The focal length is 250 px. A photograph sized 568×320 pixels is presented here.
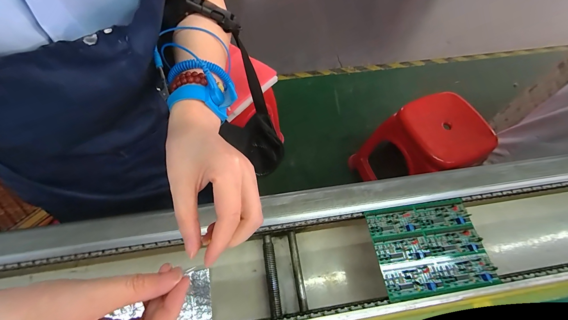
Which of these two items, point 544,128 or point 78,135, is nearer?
point 78,135

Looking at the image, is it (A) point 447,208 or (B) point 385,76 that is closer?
(A) point 447,208

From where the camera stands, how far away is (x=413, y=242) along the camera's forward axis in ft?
1.23

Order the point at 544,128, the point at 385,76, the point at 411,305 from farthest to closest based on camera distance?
the point at 385,76, the point at 544,128, the point at 411,305

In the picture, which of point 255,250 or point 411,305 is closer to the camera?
point 411,305

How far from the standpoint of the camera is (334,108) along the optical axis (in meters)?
1.41

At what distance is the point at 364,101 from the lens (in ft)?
4.77

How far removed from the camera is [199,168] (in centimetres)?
18.6

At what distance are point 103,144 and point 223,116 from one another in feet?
0.59

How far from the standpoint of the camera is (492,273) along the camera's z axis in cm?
34.8

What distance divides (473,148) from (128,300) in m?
0.96

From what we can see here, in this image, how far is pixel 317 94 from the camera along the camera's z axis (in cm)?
142.0

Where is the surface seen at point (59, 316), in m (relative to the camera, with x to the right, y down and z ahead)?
(-0.130, 0.090, 0.142)

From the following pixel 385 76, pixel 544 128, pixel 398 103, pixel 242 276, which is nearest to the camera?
pixel 242 276

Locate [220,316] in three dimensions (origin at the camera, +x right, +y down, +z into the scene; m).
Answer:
(-0.107, 0.261, 0.410)

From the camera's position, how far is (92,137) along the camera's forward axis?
0.923ft

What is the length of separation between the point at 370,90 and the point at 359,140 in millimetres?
379

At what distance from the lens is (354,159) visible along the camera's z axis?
1.18 meters

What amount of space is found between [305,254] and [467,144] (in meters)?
0.69

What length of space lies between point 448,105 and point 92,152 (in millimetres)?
1027

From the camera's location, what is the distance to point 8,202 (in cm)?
65.5

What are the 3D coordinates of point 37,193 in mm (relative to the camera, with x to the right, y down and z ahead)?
(-375, 51, 374)

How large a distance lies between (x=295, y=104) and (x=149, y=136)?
3.803 feet
